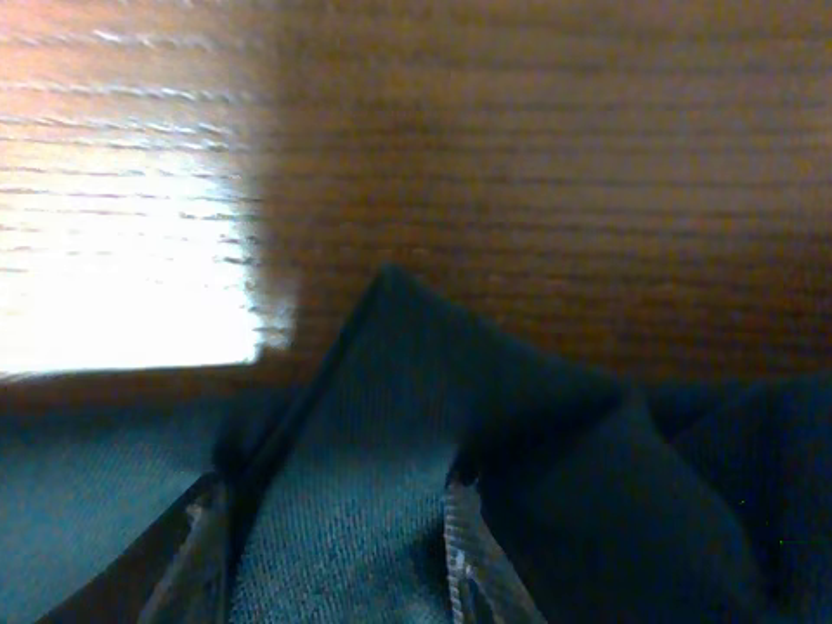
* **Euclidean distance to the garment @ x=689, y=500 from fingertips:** 0.058m.
